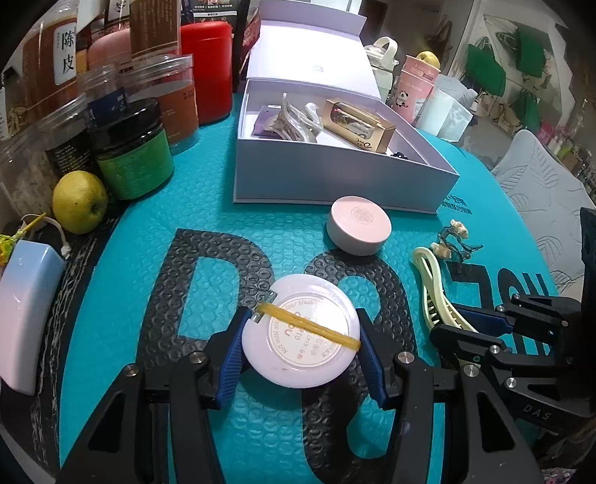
Measured from the camera, is the pink panda tumbler located at [412, 90] farther than the open white box located at [338, 177]?
=> Yep
Compare the depth of the red canister located at [205, 71] and the flat round white compact located at [300, 333]. Which is farther?
=> The red canister
What's the camera depth reading for the round pink-topped jar located at [359, 224] (mm)?
=> 166 mm
Need depth of pixel [299, 247] from the camera. Report lengths in mm.
=> 171 mm
Can you tell how far pixel [116, 295] is from the camera (mm)?
=> 118 mm
distance camera pixel [462, 260]
Report lengths in mm.
=> 185 mm
Need depth of pixel [275, 444] from the camera. Report lengths in mm.
=> 84 mm
